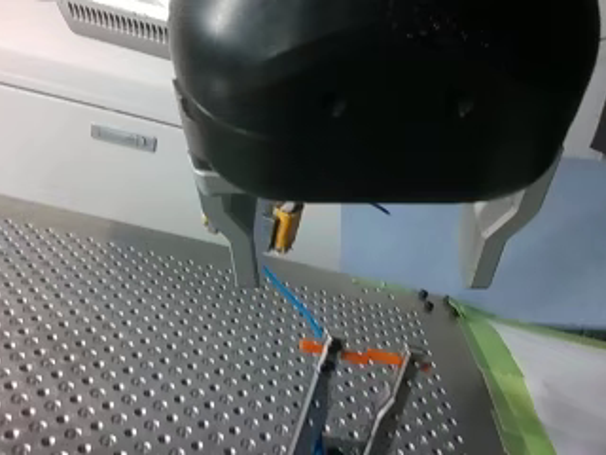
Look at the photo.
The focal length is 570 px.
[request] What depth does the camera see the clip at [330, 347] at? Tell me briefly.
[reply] In this image, the depth of the clip at [330, 347] is roughly 16.7 cm.
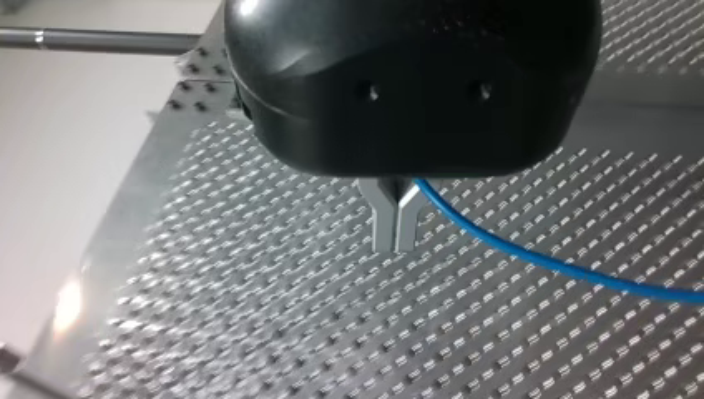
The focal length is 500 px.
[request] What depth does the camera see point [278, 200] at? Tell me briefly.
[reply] In this image, the depth of point [278, 200] is roughly 45.5 cm.
